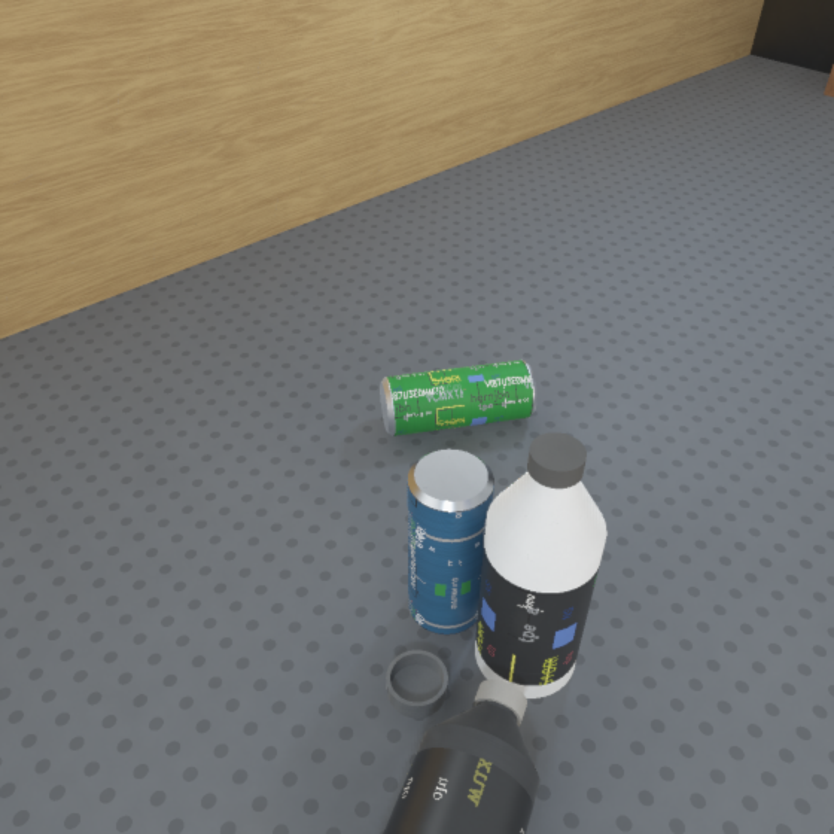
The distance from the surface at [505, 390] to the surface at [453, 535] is 9 in.
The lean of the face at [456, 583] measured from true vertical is 0 deg.
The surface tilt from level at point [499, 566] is 90 deg.
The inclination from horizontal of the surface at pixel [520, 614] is 90 deg.
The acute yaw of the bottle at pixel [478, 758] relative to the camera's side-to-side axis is 68 deg.
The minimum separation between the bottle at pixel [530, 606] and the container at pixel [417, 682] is 1 in.
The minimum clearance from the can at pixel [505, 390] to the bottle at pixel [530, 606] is 7 in.
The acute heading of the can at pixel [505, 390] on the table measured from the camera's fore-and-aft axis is 78 deg.
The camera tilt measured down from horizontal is 41 deg.
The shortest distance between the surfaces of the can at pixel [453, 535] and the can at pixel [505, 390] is 6 in.
